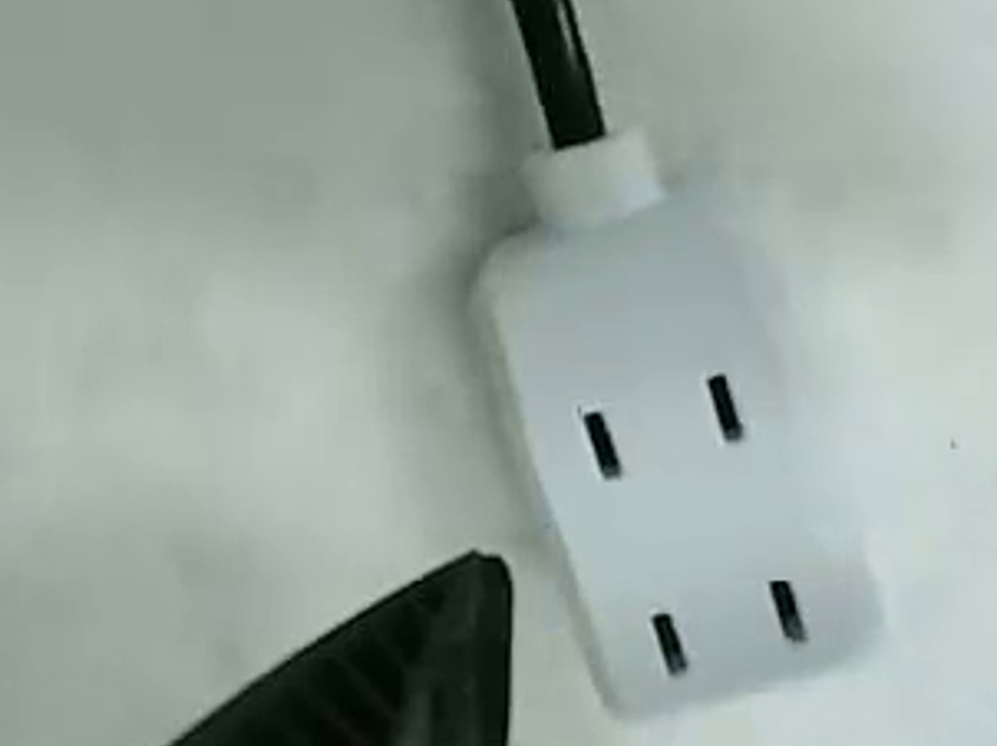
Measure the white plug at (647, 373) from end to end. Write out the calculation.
Real size ≈ 6.2 cm
Opposite edges: (569, 148), (757, 688)
Size in the image = √((757 − 569)² + (688 − 148)²) = 572 px
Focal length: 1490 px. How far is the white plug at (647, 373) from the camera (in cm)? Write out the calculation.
Depth = focal length × real size ÷ size in the image = 1490 × 6.2 ÷ 572 = 16.2 cm
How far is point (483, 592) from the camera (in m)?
0.129
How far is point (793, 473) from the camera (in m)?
0.155
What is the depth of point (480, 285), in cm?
15.5
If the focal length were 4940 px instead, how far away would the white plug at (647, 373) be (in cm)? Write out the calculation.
Depth = focal length × real size ÷ size in the image = 4940 × 6.2 ÷ 572 = 53.5 cm
